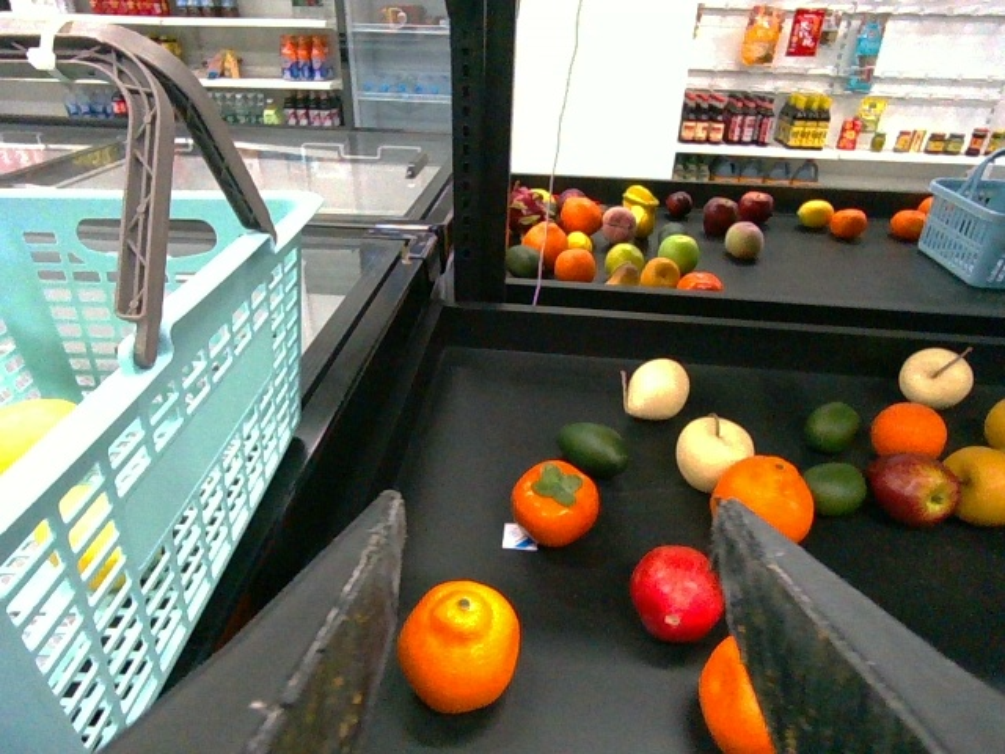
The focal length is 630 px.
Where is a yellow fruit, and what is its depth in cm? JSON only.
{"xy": [997, 421], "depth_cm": 75.2}
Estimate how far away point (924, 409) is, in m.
0.739
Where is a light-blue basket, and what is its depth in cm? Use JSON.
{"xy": [143, 456], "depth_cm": 27.5}
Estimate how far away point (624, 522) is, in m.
0.657
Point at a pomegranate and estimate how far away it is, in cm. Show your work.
Location: (676, 591)
Opposite edges: (654, 548), (699, 639)
Size in pixels = sqrt((699 - 654)^2 + (639 - 548)^2) = 102 px
Real size: about 8.0 cm
Distance = focal length * real size / size in pixels = 630 * 8.0 / 102 = 49.4 cm
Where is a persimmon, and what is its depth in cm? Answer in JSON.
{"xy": [553, 503], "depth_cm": 60.4}
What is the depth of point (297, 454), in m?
0.502
